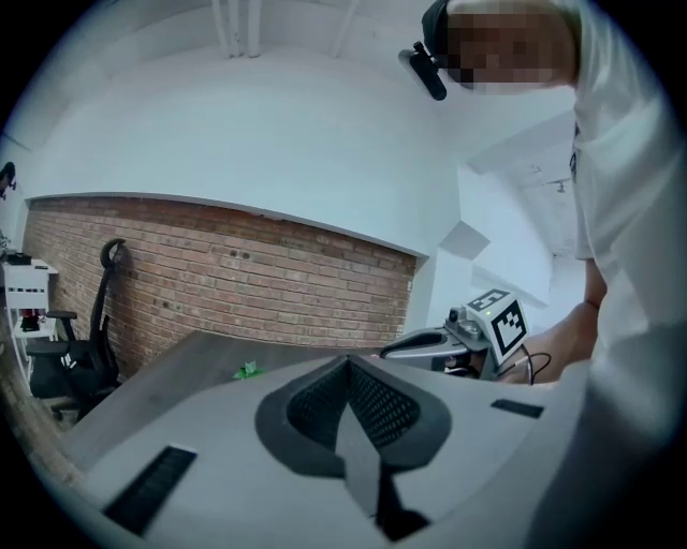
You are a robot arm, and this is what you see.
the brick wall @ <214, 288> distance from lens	28.6 in
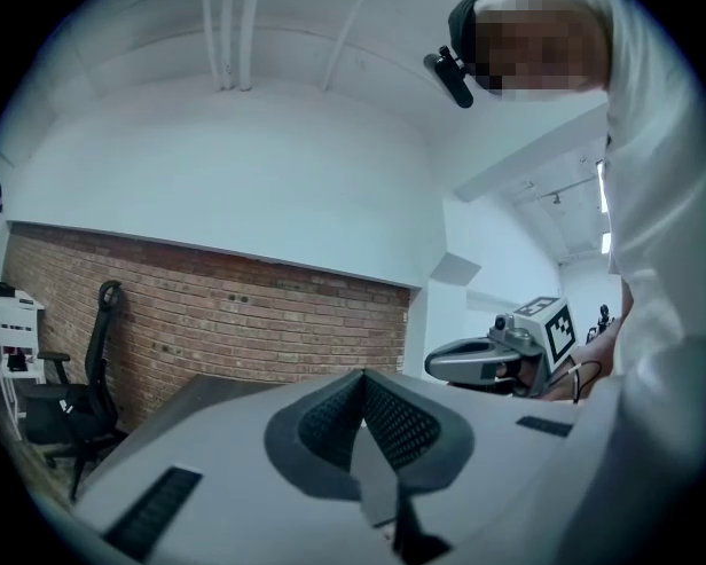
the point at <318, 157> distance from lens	38.4 in
